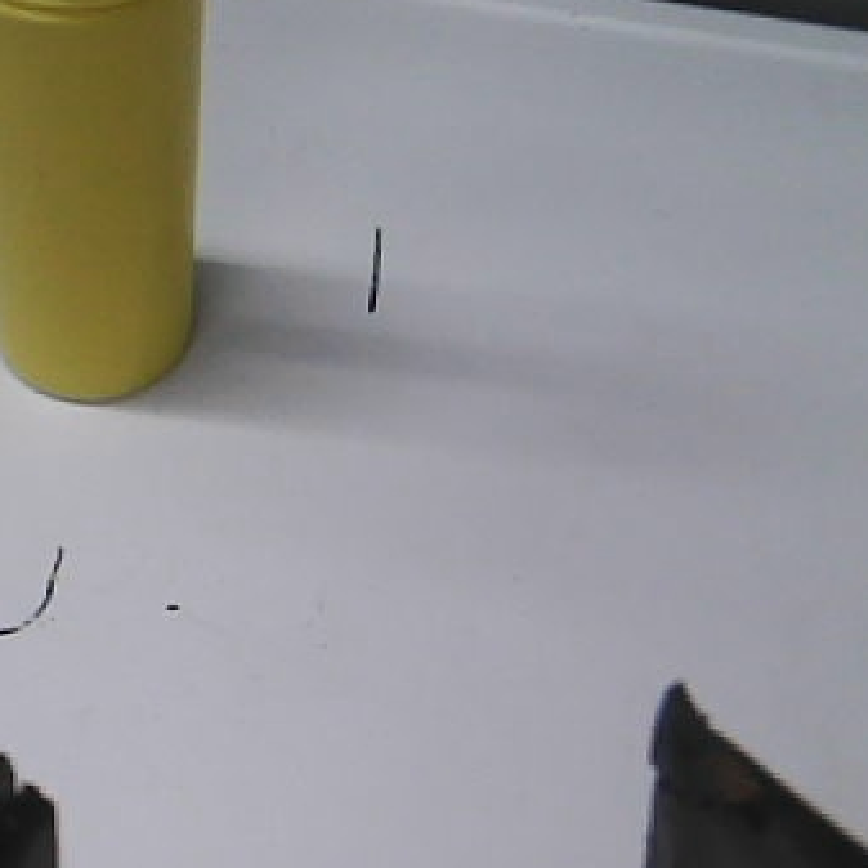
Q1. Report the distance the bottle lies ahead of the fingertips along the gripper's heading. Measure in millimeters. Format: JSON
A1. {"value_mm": 186}

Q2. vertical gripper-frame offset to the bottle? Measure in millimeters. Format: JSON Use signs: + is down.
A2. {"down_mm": -73}

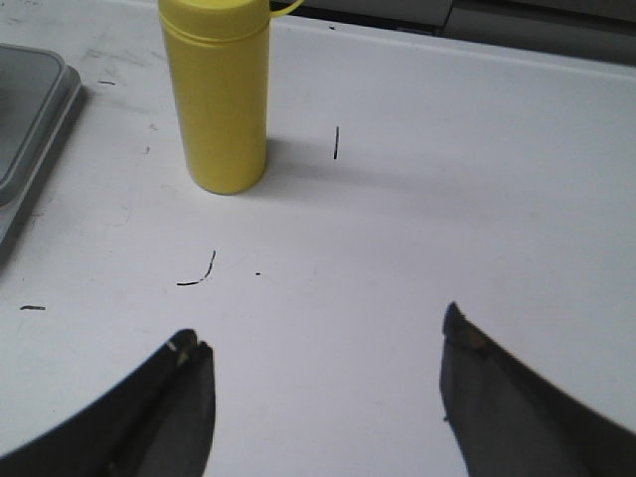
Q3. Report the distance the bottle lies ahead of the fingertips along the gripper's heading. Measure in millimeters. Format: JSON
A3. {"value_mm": 185}

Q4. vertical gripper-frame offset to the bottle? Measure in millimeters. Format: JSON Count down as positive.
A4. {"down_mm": -73}

